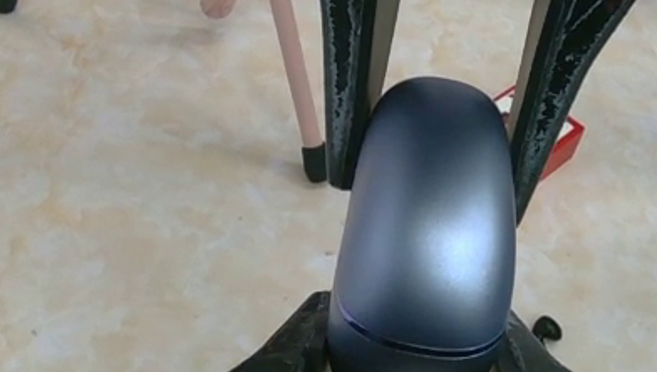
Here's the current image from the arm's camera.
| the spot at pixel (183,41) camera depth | 0.611 meters |
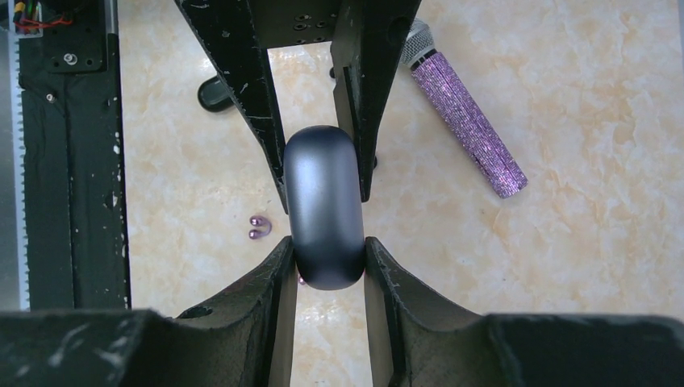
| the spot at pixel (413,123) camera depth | 0.429 meters |
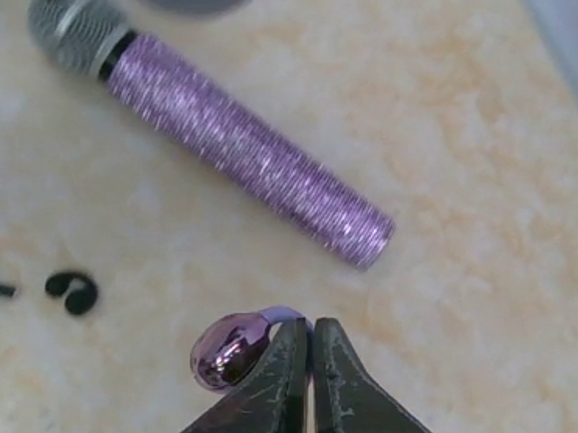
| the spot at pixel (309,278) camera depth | 0.410 meters |
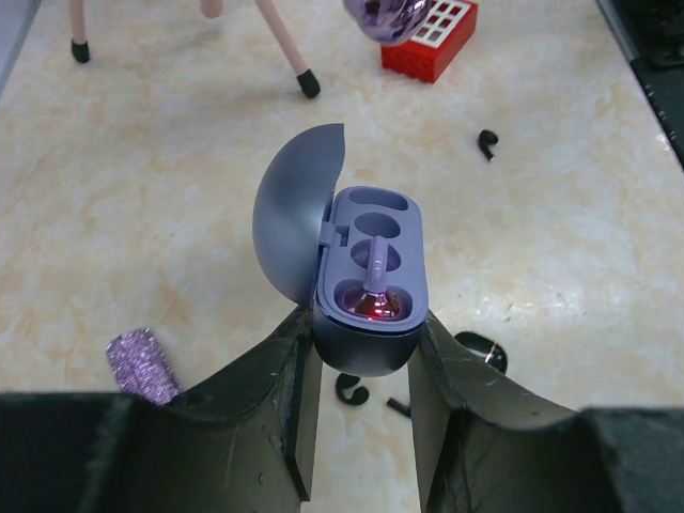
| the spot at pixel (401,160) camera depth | 0.434 meters |
